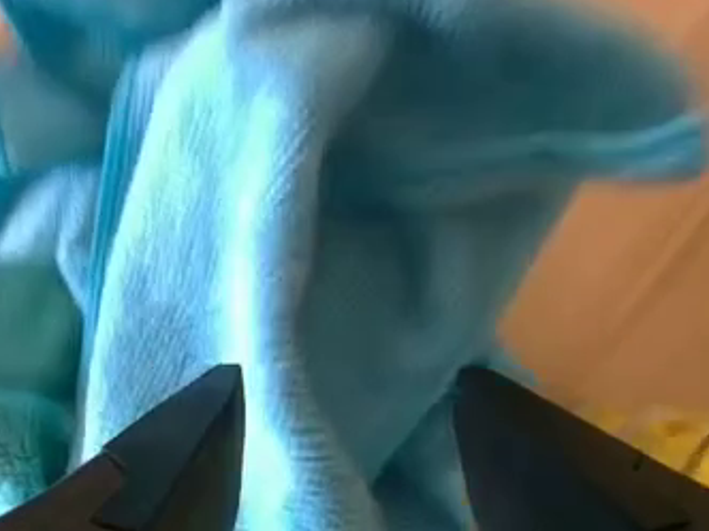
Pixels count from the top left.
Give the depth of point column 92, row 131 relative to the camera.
19.3 cm
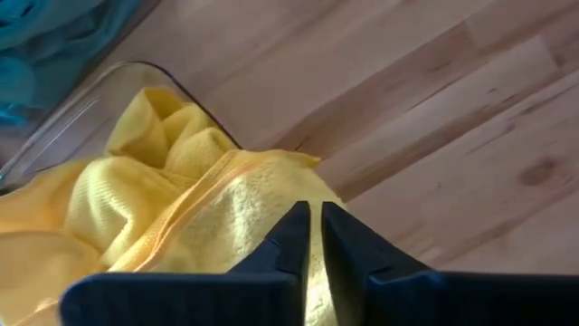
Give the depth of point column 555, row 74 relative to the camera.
25.5 cm
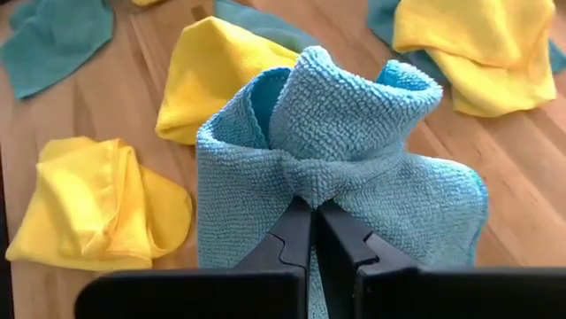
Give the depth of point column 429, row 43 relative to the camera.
29.3 cm
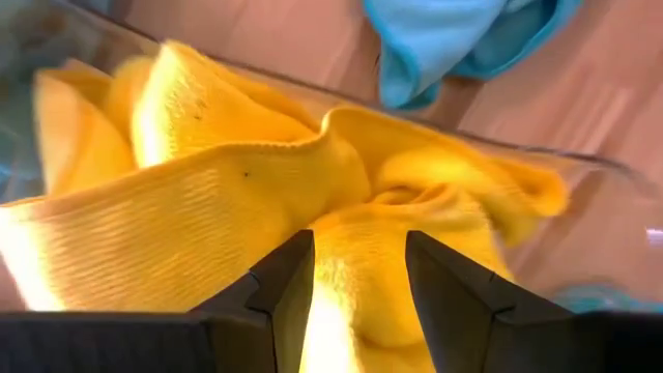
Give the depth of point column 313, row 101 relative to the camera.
21.4 cm
